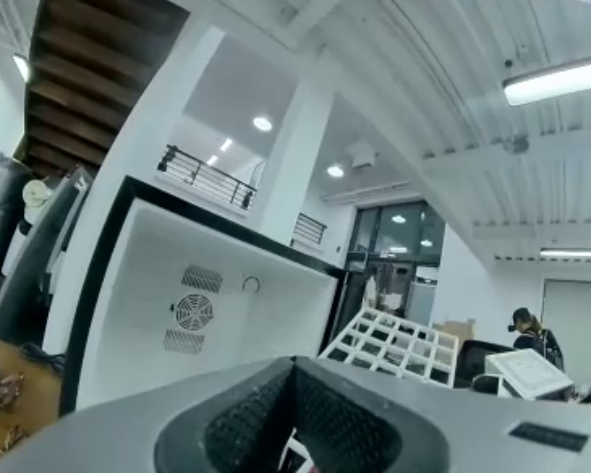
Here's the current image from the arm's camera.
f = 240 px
Roughly how far is the spot at pixel column 489, row 83 from the spot at pixel column 462, row 208 in the actual scene?
a: 2.17 meters
b: 0.22 meters
c: 0.47 meters
d: 1.00 meters
a
Measure how much further back the spot at pixel column 462, row 208 is relative to the spot at pixel column 311, row 292.
a: 5.30 meters
b: 2.68 meters
b
Determine whether the spot at pixel column 429, row 60 is positioned farther from the camera than the spot at pixel column 300, row 300.
a: Yes
b: No
a
Given the spot at pixel column 489, row 83 and the spot at pixel column 144, row 104, return the one farther from the camera.
a: the spot at pixel column 144, row 104
b: the spot at pixel column 489, row 83
b
